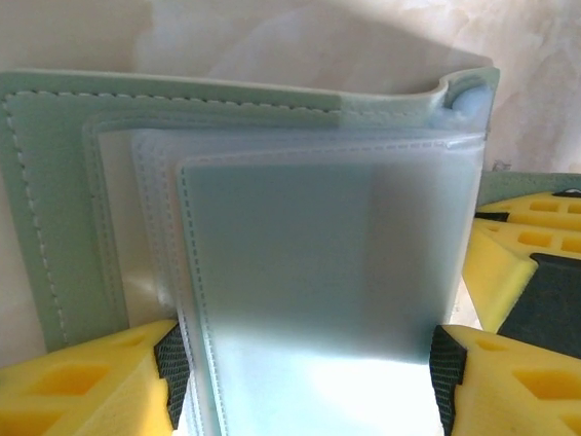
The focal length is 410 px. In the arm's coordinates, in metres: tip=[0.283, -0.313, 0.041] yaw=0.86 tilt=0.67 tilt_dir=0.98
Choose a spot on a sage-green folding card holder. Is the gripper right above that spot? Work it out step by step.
Sage-green folding card holder: at (46, 114)
Going straight down, the gripper lands at: (296, 327)
Error right in the picture ≈ -0.040 m
Error up in the picture ≈ 0.054 m
Picture right, in the arm's axes = (cos(yaw), sin(yaw)) = (cos(0.86), sin(0.86)) = (0.652, 0.758)
Picture up, in the arm's axes = (-sin(yaw), cos(yaw)) = (-0.758, 0.652)
Move = error right · picture right + error up · picture up = -0.040 · (0.652, 0.758) + 0.054 · (-0.758, 0.652) = (-0.067, 0.005) m
Goal = tip + move = (0.283, -0.313) + (-0.067, 0.005) = (0.216, -0.308) m
Distance to move = √((-0.067)² + 0.005²) = 0.067 m
Lined up (within 0.02 m)? 0.067 ≥ 0.02, so no
